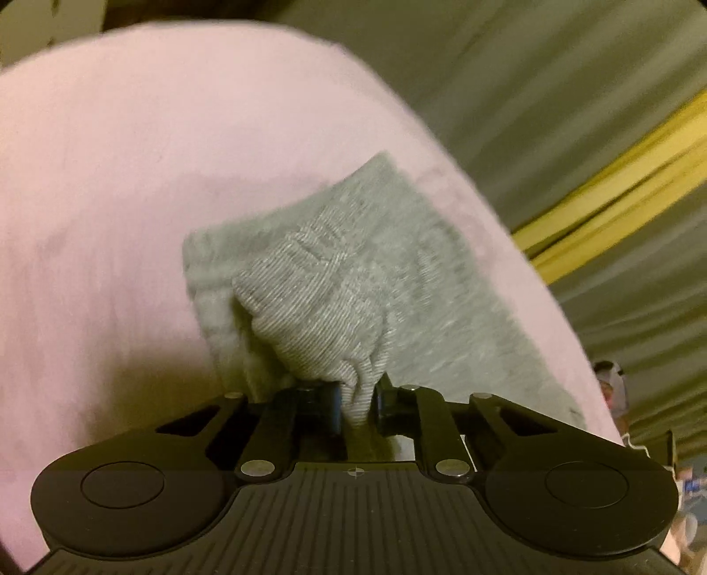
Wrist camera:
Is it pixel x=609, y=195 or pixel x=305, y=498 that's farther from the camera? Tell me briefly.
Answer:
Between pixel x=305, y=498 and pixel x=609, y=195, the one that lies farther from the camera is pixel x=609, y=195.
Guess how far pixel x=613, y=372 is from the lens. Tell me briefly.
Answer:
Pixel x=613, y=372 has a depth from the camera of 96.2 centimeters.
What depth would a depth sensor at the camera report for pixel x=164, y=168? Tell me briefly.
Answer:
The distance from the camera to pixel x=164, y=168 is 17.1 centimeters.
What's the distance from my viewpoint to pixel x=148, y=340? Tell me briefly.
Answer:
Measured from the camera, pixel x=148, y=340 is 12.9 centimeters away.
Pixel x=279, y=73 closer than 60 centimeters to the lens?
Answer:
Yes
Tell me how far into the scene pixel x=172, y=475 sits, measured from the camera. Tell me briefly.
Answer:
In this image, the depth of pixel x=172, y=475 is roughly 5.3 centimeters.
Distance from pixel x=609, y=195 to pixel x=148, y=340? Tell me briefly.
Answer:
The estimated distance from pixel x=609, y=195 to pixel x=148, y=340 is 112.6 centimeters.
